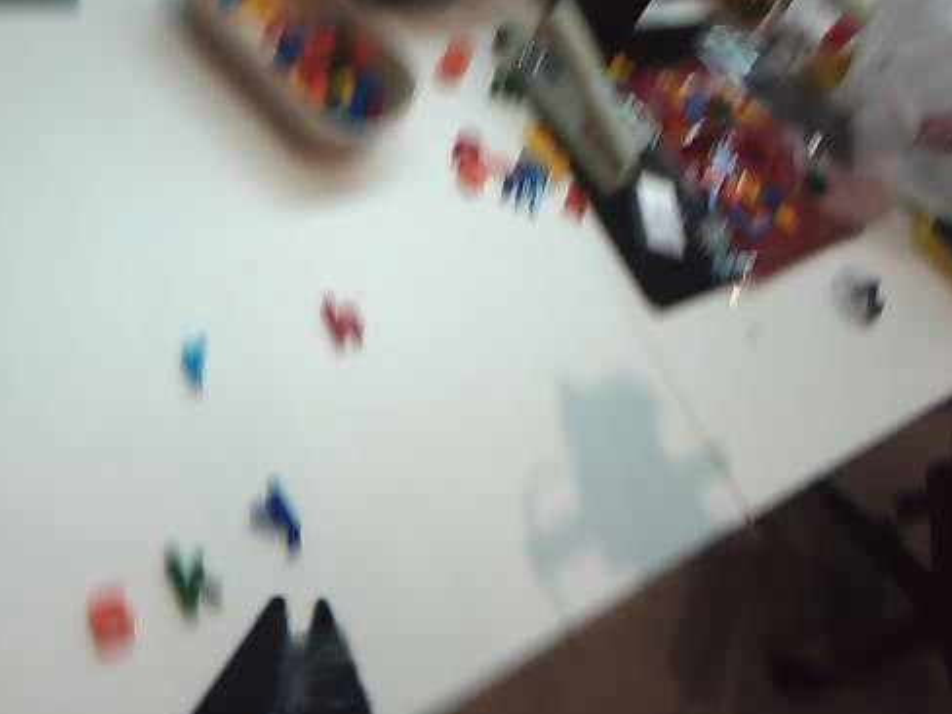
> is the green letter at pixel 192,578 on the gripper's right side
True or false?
False
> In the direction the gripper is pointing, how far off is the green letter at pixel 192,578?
257 mm
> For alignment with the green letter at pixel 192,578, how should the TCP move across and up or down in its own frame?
91 mm left / 275 mm down
